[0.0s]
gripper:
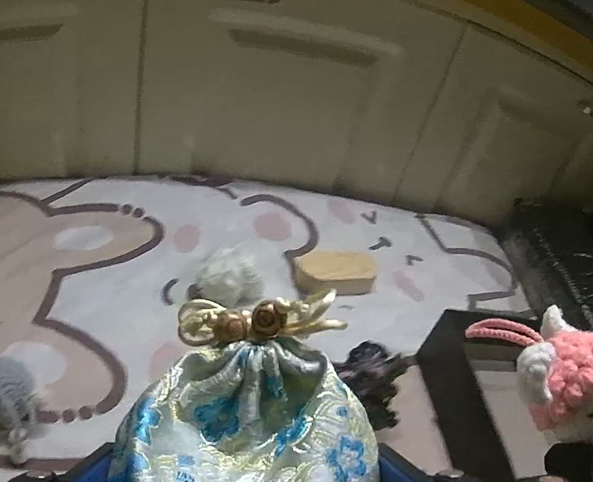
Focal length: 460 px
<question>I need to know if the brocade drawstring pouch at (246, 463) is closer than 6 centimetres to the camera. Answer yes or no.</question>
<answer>no</answer>
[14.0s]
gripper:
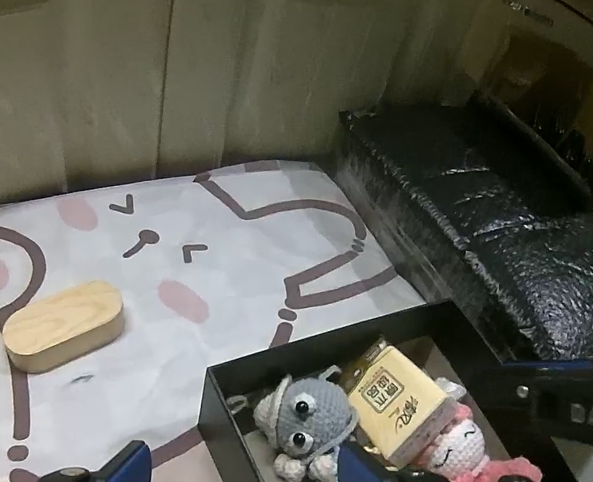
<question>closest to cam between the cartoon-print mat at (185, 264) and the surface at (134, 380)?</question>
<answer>the surface at (134, 380)</answer>
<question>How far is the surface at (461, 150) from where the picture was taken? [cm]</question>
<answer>46.6 centimetres</answer>
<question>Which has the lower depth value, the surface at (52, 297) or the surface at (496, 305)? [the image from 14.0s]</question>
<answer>the surface at (52, 297)</answer>
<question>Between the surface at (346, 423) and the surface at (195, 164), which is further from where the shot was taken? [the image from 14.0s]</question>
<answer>the surface at (195, 164)</answer>
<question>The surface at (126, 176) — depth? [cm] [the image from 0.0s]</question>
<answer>54.9 centimetres</answer>
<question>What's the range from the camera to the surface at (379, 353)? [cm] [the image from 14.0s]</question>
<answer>29.3 centimetres</answer>
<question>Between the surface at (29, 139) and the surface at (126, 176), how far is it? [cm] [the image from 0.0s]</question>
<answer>13.5 centimetres</answer>
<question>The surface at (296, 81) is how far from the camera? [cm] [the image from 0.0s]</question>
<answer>51.2 centimetres</answer>
